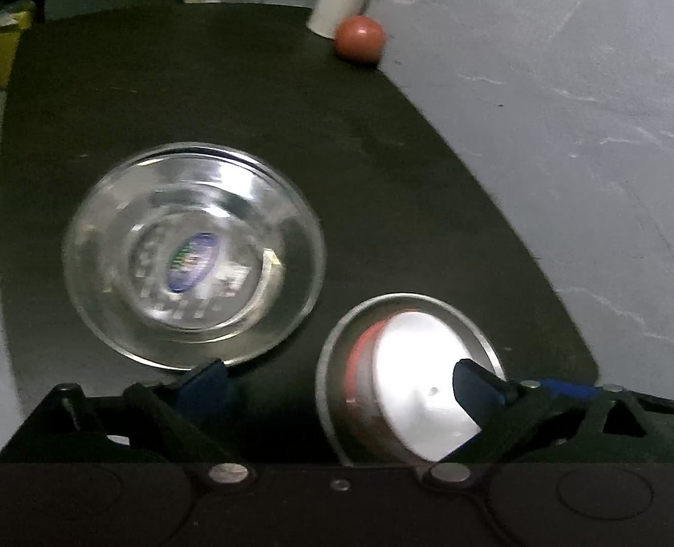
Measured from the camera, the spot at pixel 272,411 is 22 centimetres away.
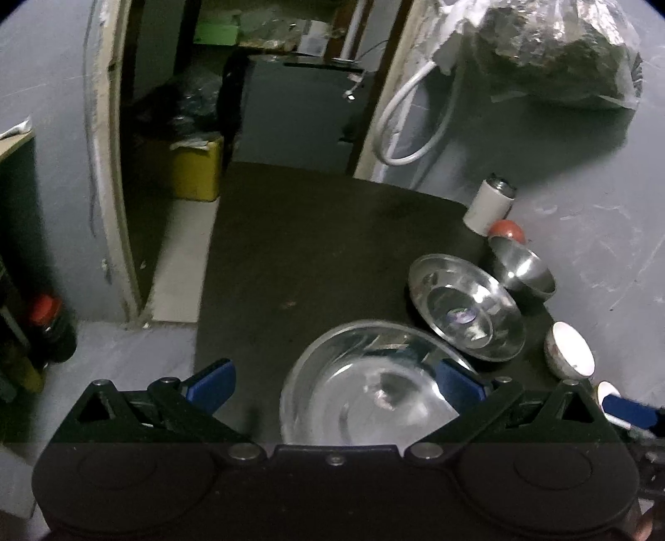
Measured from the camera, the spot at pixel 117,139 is 61 centimetres away.
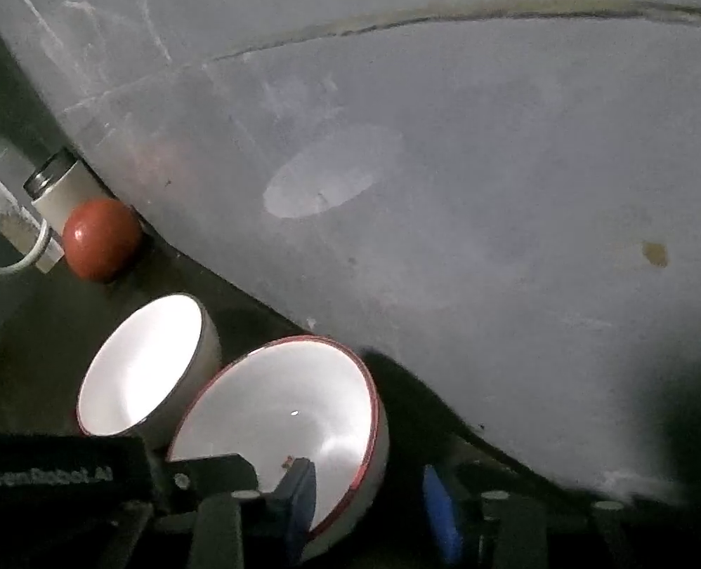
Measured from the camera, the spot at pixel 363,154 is 11 centimetres away.
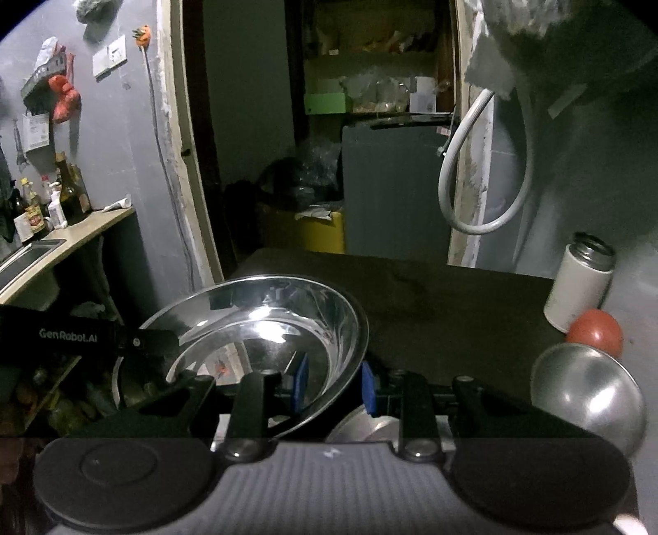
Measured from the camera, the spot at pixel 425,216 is 100 centimetres away.
